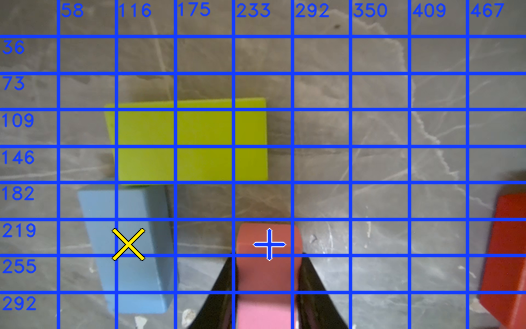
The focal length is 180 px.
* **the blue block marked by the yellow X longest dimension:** 6.2 centimetres
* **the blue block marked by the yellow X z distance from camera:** 8.1 centimetres
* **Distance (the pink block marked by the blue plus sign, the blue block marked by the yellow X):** 6.2 centimetres
